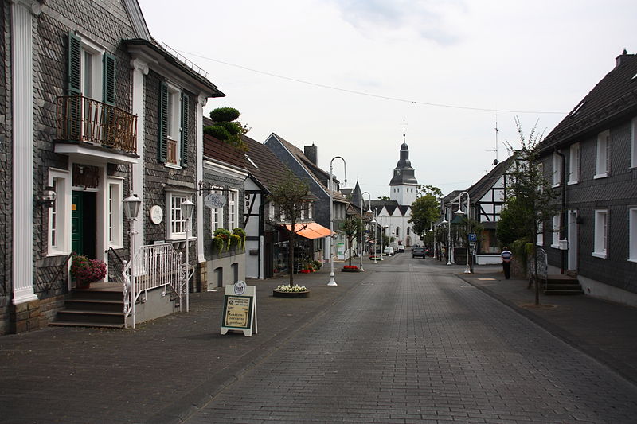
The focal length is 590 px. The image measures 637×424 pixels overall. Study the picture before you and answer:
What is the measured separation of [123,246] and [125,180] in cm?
167

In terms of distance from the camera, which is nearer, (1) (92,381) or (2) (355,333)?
(1) (92,381)

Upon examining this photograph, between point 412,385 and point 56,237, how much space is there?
821 centimetres

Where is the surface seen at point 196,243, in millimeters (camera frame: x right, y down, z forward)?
(-4171, 1060, 20125)

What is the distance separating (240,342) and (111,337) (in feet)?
7.87

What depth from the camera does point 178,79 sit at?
18.5 metres

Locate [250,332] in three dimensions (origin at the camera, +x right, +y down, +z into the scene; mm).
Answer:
(-1347, 2378, 11664)

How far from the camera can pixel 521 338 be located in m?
12.0

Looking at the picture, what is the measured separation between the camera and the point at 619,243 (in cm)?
1803

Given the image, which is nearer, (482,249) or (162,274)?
(162,274)

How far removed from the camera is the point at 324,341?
37.8 ft

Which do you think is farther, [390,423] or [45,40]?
[45,40]

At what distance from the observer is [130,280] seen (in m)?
12.3

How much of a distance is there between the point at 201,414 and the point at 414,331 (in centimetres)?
702

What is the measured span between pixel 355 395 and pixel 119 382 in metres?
3.11

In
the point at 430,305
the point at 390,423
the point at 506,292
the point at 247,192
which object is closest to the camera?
the point at 390,423

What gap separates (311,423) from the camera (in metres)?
6.38

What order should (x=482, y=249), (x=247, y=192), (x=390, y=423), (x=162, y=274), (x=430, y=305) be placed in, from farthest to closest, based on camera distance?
(x=482, y=249) → (x=247, y=192) → (x=430, y=305) → (x=162, y=274) → (x=390, y=423)

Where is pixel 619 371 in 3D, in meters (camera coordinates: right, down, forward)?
(4.54, 2.42, 8.91)

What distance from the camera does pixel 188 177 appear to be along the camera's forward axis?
19516 mm

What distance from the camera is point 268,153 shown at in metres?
41.0

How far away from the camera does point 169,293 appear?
1441 centimetres

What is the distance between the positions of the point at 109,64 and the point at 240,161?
38.9 ft
